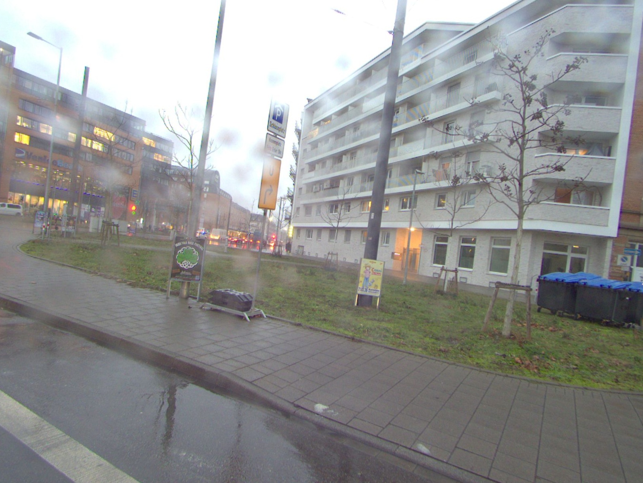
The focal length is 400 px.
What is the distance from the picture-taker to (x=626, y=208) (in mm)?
23505

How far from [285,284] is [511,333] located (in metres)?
7.41

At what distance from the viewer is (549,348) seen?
23.6ft

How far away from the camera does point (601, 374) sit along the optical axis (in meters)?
6.36

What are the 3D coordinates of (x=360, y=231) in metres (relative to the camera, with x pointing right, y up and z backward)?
(4.18, 1.04, -42.77)

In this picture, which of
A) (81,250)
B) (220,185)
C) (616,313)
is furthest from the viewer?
(81,250)

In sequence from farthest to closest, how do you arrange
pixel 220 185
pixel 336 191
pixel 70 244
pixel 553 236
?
1. pixel 336 191
2. pixel 553 236
3. pixel 70 244
4. pixel 220 185

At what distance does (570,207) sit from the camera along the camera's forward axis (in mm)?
23620

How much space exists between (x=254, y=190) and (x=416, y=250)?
3254 centimetres

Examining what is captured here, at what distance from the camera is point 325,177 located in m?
49.5

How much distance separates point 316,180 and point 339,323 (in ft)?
149

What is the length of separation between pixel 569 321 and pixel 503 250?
620 inches

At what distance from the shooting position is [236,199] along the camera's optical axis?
23.0ft

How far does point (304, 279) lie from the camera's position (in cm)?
1558

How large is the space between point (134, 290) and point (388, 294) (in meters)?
8.35

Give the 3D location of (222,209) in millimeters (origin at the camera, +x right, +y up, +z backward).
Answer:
(-1744, 549, -6960)

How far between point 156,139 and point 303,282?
926 centimetres

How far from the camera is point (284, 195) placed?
23.4 ft

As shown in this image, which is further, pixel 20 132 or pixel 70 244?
pixel 20 132

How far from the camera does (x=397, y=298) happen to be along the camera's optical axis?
1233 cm

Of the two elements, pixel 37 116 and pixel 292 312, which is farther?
pixel 37 116

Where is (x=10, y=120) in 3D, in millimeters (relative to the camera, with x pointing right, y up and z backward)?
(-59609, 22189, -74207)

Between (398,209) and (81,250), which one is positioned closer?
(81,250)
